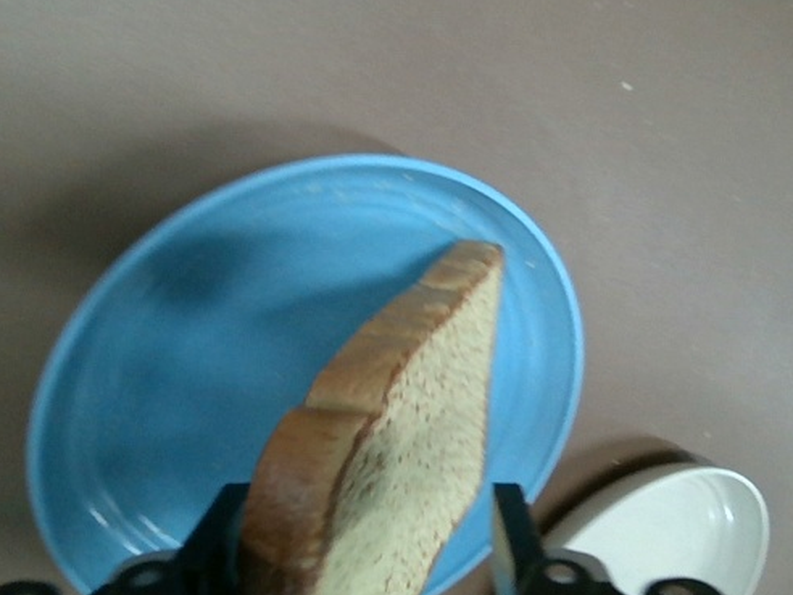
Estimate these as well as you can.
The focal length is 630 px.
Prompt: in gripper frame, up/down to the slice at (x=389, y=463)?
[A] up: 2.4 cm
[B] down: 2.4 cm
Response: [A]

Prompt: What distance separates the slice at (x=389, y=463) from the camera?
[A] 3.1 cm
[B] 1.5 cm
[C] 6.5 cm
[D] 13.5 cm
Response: [D]

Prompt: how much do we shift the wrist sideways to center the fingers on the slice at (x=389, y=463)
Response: right: 0.6 cm

